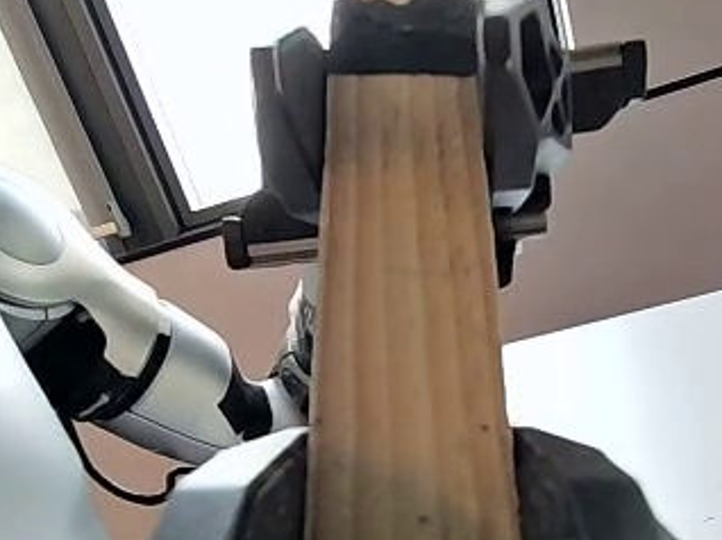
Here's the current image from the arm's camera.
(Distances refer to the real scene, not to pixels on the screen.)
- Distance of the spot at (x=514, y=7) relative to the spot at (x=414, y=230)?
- 62 millimetres.
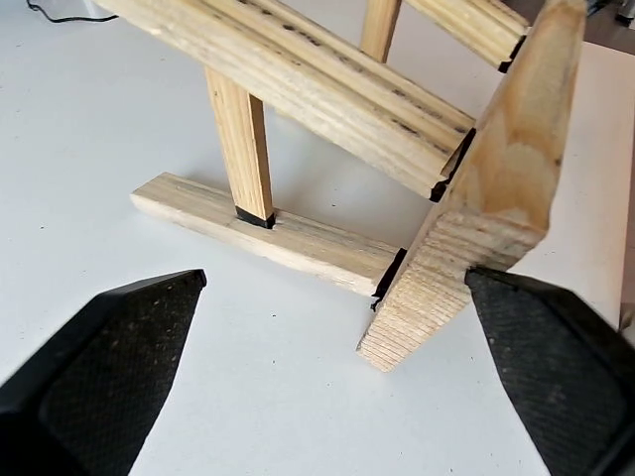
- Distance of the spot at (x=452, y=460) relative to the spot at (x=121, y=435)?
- 173 millimetres.
